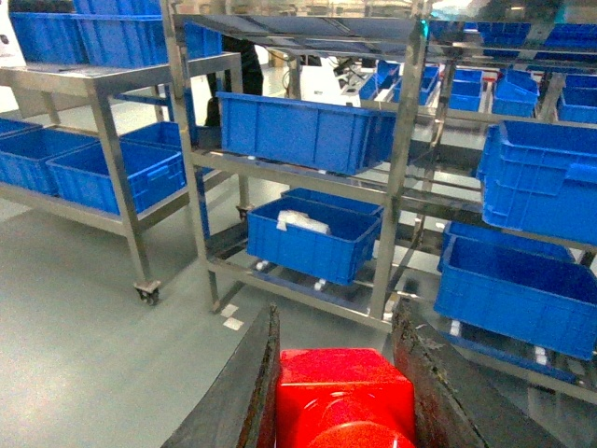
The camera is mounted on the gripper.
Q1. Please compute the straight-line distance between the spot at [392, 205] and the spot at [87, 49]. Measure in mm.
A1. 1317

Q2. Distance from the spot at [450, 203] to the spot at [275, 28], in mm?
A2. 680

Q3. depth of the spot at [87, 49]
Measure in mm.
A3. 1427

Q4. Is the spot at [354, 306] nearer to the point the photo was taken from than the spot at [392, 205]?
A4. No

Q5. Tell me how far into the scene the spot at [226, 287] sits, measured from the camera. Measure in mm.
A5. 1666

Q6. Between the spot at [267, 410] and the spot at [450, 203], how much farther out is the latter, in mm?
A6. 839

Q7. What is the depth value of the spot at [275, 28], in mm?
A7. 1048

